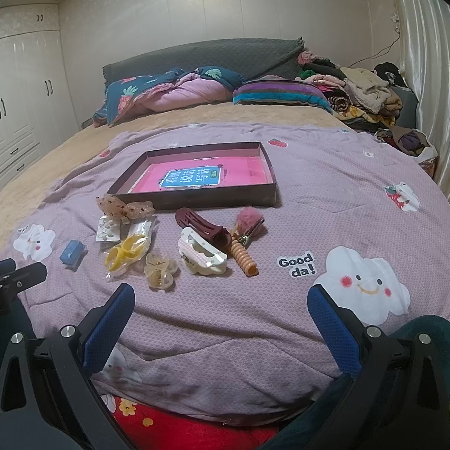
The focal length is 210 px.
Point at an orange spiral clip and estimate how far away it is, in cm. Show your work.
Location: (239, 252)
Endpoints: (231, 241), (255, 275)
Apparent size = √((255 - 231)² + (275 - 241)²) = 42 px
True size ≈ 5.4 cm
Distance = focal length · true size / apparent size = 210 · 5.4 / 42 = 27.0 cm
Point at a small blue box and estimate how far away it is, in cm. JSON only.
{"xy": [72, 253], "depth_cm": 27.6}
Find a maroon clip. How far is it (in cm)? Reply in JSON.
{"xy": [216, 235], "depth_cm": 27.2}
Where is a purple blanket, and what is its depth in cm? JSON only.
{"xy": [233, 349], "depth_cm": 20.0}
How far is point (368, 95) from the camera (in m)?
1.152
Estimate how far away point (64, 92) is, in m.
1.797
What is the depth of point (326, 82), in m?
1.247
